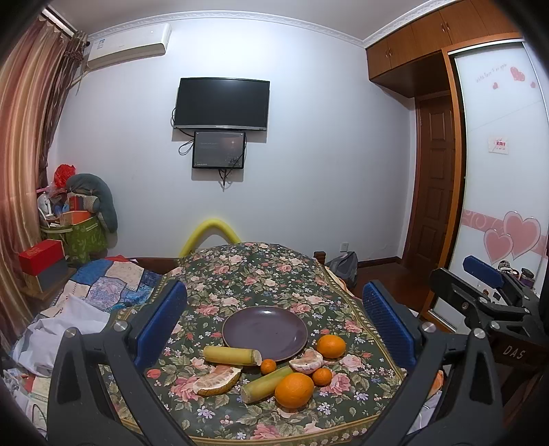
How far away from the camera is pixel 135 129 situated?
4.374 ft

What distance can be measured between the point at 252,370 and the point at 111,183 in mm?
1798

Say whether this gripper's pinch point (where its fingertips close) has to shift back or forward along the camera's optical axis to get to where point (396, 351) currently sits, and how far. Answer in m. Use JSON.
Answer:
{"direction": "back", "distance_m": 0.061}

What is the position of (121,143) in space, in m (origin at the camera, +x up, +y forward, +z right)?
(0.643, 1.324, -1.272)

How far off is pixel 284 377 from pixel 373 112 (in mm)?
2296

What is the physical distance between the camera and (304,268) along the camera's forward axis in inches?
33.20

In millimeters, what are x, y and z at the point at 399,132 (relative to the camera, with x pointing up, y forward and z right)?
(1002, 1934, 1399)

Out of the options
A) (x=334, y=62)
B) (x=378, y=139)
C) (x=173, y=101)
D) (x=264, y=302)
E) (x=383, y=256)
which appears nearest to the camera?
(x=264, y=302)

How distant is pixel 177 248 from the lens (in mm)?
1640

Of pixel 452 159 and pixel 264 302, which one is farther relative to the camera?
pixel 452 159

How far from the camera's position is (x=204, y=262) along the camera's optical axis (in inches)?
32.79

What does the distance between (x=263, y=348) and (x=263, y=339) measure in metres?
0.034

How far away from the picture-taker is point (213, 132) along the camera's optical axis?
1.448 m

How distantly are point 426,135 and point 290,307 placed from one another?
2350mm

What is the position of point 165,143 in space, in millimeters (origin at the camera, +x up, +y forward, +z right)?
(622, 1437, -873)

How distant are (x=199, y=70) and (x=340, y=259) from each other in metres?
2.044

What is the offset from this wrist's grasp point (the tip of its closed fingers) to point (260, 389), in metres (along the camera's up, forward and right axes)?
(-0.235, 0.129, -0.023)

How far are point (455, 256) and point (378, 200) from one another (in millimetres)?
1132

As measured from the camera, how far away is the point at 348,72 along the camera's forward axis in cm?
164.2

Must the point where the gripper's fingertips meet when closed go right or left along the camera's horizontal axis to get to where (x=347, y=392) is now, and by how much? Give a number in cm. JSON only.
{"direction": "right", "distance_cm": 12.9}

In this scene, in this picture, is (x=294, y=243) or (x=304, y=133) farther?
(x=294, y=243)

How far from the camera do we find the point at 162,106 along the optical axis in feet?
4.427

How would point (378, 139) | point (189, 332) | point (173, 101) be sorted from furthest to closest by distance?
point (378, 139) → point (173, 101) → point (189, 332)

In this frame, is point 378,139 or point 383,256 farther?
point 383,256

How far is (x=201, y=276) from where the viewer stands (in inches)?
29.38

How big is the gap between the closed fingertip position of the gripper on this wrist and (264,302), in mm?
512

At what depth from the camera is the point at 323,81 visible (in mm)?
1617
